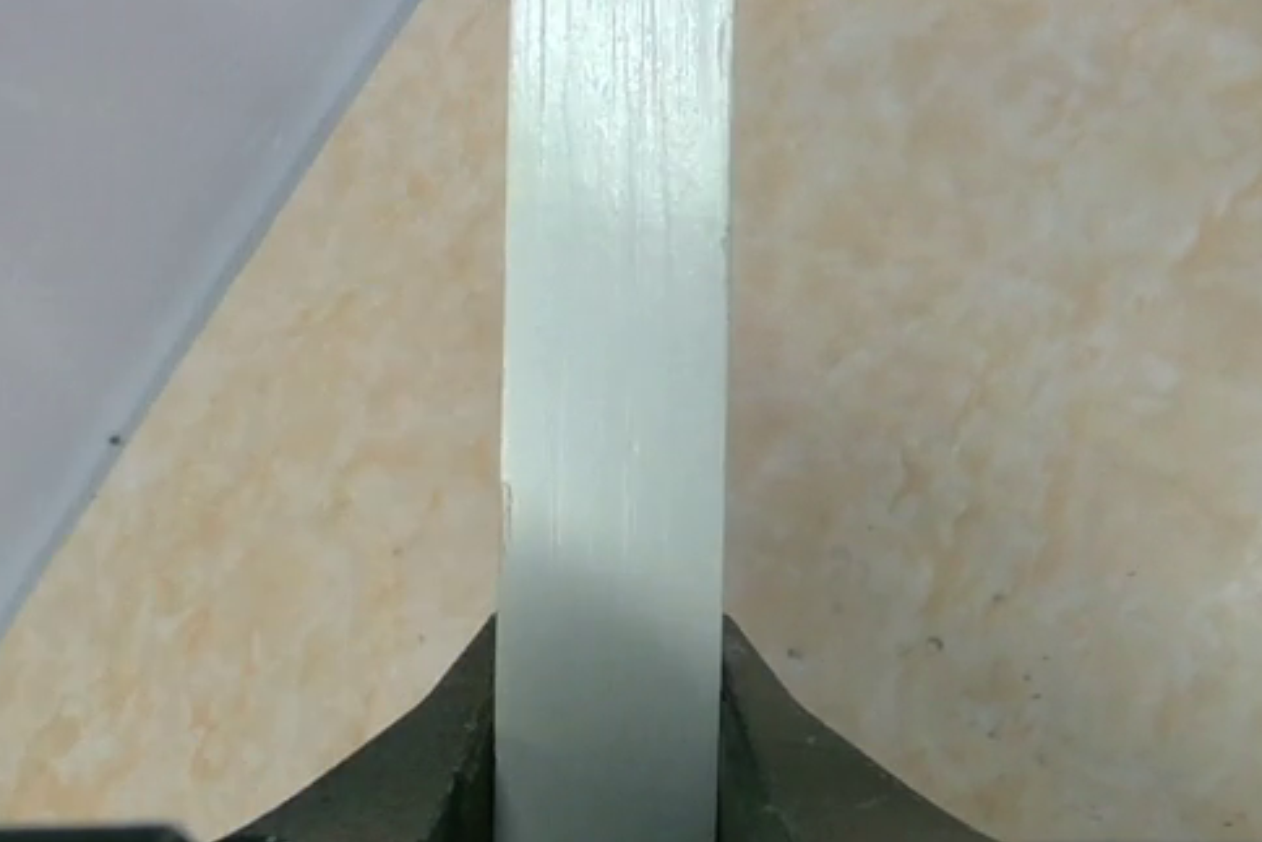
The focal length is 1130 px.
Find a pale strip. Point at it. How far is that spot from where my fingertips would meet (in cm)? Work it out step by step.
Where the fingertips would meet: pixel (613, 639), depth ≈ 14.9 cm
Pale strip: pixel (611, 389), depth ≈ 10.1 cm
Forward = object depth - fingertip depth = 10.1 - 14.9 = -4.8 cm
Right of the fingertips ≈ 0.0 cm
Down from the fingertips ≈ -2.9 cm
Distance = √(forward² + right² + down²) = √((-4.8)² + 0.0² + (-2.9)²) = 5.6 cm
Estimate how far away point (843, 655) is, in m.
0.453
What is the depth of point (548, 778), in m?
0.102
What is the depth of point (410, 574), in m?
0.546
